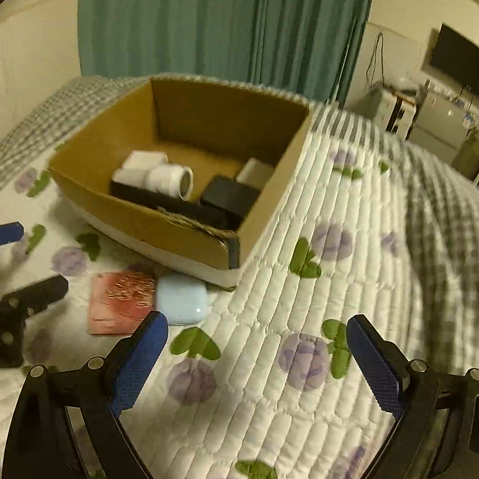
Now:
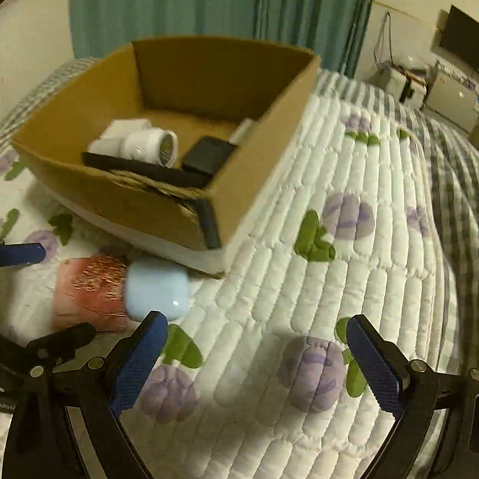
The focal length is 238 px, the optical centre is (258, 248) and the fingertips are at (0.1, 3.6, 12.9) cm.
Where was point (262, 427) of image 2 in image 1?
[268, 403]
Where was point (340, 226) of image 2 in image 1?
[325, 249]
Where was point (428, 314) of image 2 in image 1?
[395, 317]
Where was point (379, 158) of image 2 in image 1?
[360, 190]
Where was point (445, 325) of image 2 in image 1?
[411, 325]
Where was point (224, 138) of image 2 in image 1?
[233, 176]
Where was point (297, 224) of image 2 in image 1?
[292, 249]
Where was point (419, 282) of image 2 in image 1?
[388, 292]
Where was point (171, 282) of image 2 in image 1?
[195, 293]
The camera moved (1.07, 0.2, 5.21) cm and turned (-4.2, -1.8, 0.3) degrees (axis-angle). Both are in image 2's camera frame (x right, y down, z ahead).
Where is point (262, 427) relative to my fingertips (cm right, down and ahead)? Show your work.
In image 1: (268, 403)
Lens distortion: too large to triangulate
Depth ~ 11.4 cm
Right of the camera ~ 0.3 cm
Down from the camera ~ 10.9 cm
Offset = (right, down, depth) - fingertips = (0.3, 10.9, 11.4) - (0.1, 3.6, 12.9) = (0.2, 7.3, -1.5) cm
If I closed now, would that point be between the fingertips? no
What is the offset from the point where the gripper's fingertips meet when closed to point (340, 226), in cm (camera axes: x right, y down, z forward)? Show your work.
In image 1: (325, 249)
Lens distortion: small
Corrected for the turn = (325, 249) rotated by (4.2, 1.8, -0.3) degrees = (333, 231)
Disparity in x = 333 - 340 = -7 px, too small to triangulate
Depth ~ 17.9 cm
Right of the camera ~ 6.5 cm
Down from the camera ~ -1.8 cm
Offset = (right, down, depth) - fingertips = (6.5, -1.8, 17.9) - (0.1, 3.6, 12.9) = (6.4, -5.4, 5.0) cm
If I closed now, would that point be between the fingertips? no
